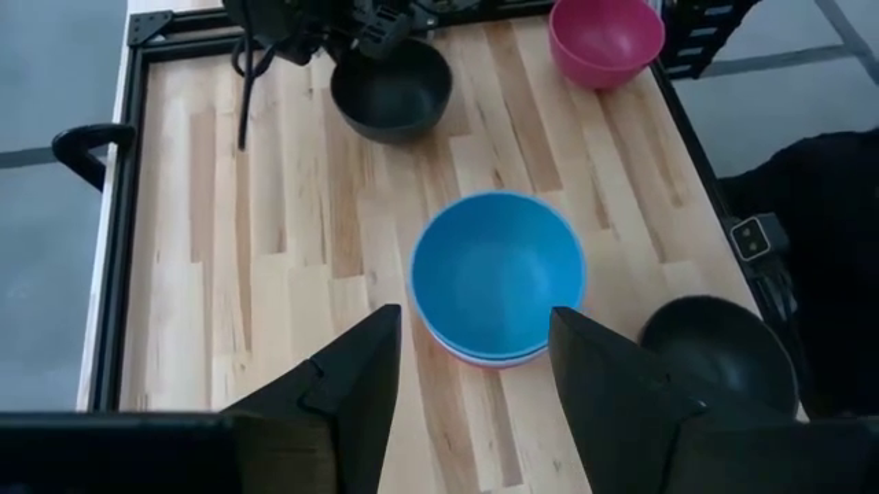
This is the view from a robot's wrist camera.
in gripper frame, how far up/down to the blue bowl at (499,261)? 10.2 centimetres down
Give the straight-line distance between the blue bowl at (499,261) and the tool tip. 32.7 centimetres
